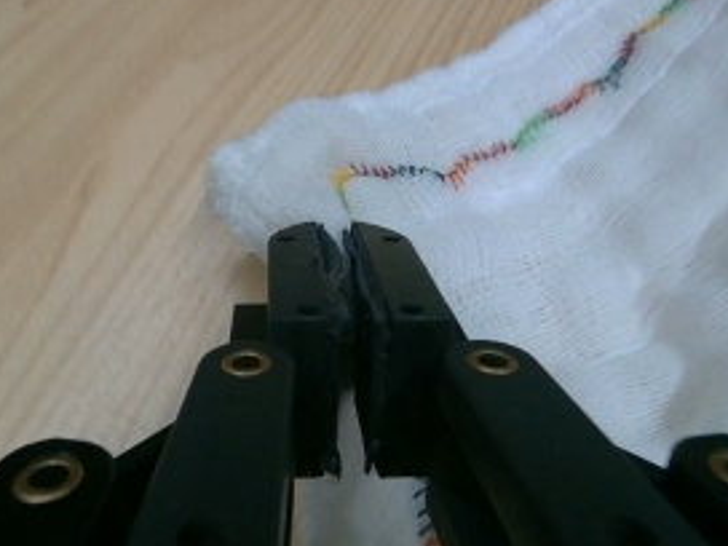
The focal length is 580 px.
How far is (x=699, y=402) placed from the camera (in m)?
0.101

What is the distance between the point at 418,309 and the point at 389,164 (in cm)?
5.5

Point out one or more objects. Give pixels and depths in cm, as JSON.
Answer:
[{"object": "cloth", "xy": [665, 236], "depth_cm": 11.9}, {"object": "stitching", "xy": [531, 129], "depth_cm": 14.0}]

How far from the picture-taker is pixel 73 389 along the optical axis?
0.118 m

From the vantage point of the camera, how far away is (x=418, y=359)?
0.263 feet

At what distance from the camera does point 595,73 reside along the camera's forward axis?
0.507 ft

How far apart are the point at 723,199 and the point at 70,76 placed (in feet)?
0.547

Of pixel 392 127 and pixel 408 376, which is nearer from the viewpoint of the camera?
pixel 408 376

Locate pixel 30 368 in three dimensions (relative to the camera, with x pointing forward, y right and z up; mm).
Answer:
(120, -73, -21)

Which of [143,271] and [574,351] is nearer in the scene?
[574,351]

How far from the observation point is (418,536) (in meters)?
0.085

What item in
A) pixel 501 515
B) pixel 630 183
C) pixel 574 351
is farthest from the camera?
pixel 630 183

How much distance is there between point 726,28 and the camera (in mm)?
166

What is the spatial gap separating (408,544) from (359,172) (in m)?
0.072

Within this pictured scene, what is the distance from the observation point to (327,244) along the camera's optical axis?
0.104m

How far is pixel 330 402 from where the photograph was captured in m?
0.083

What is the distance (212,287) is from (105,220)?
0.034 metres

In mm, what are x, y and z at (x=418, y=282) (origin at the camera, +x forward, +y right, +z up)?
(87, 8, -1)
